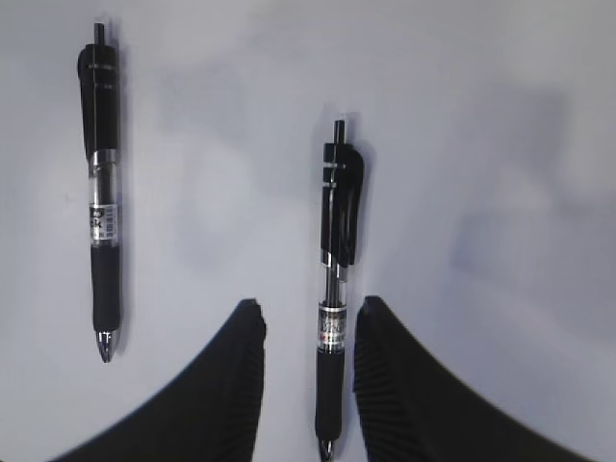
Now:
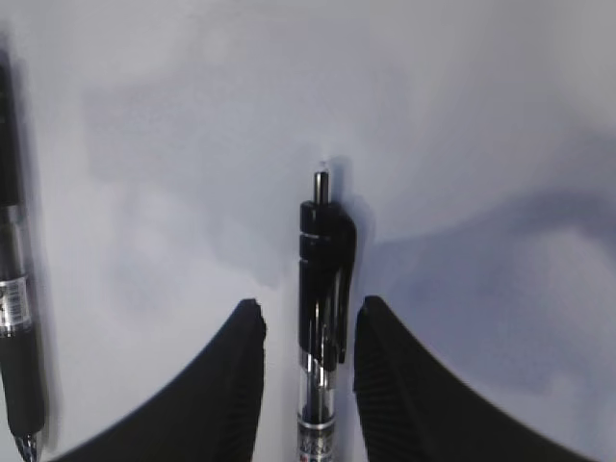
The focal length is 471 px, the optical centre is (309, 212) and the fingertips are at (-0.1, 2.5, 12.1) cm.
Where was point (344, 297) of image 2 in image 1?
[355, 212]
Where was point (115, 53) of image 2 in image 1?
[197, 38]
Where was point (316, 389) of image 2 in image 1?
[333, 280]
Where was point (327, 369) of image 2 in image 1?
[342, 265]
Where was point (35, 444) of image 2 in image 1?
[110, 340]
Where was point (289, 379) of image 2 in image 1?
[313, 278]
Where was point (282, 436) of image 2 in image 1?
[305, 326]
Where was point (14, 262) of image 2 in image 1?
[110, 192]
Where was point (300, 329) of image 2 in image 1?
[322, 236]
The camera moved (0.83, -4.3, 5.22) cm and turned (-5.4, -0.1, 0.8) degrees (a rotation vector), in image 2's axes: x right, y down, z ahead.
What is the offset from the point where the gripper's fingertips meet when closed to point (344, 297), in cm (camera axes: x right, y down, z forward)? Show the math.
Match in image 1: (355, 212)
Lens distortion: small
With the camera's turn undone = (355, 212) rotated by (5.4, 0.1, -0.8) degrees = (356, 167)
Shift in y = 167 − 297 = -130 px
Pixels from centre = 167 − 212 = -45 px
Depth = (focal length × move down − pixels from centre × move ahead) ÷ shift = (471 × (-4.3) − (-45) × 5.22) ÷ (-130) = (-2025.3 − (-234.9)) ÷ (-130) = -1790.4 ÷ (-130) = 13.8 cm
Right of the camera = (x − centre x) × depth ÷ focal length = (344 − 309) × 13.8 ÷ 471 = 1.0 cm
Down from the camera = (y − centre y) × depth ÷ focal length = (297 − 212) × 13.8 ÷ 471 = 2.5 cm
Offset = (right, down, depth) − fingertips = (1.0, 2.5, 13.8) − (-0.1, 2.5, 12.1) = (1.1, 0.0, 1.7) cm
Between the fingers? no
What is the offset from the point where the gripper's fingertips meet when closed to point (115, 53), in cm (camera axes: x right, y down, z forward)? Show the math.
Match in image 1: (197, 38)
Lens distortion: small
With the camera's turn undone = (197, 38) rotated by (5.4, 0.1, -0.8) degrees = (191, -13)
Shift in x = 191 − 115 = 76 px
Pixels from centre = 191 − 309 = -118 px
Depth = (focal length × move right − pixels from centre × move ahead) ÷ shift = (471 × 0.83 − (-118) × 5.22) ÷ 76 = (390.93 − (-615.96)) ÷ 76 = 1006.89 ÷ 76 = 13.2 cm
Right of the camera = (x − centre x) × depth ÷ focal length = (115 − 309) × 13.2 ÷ 471 = -5.4 cm
Down from the camera = (y − centre y) × depth ÷ focal length = (53 − 212) × 13.2 ÷ 471 = -4.5 cm
Offset = (right, down, depth) − fingertips = (-5.4, -4.5, 13.2) − (-0.1, 2.5, 12.1) = (-5.3, -7.0, 1.1) cm
Between the fingers? no
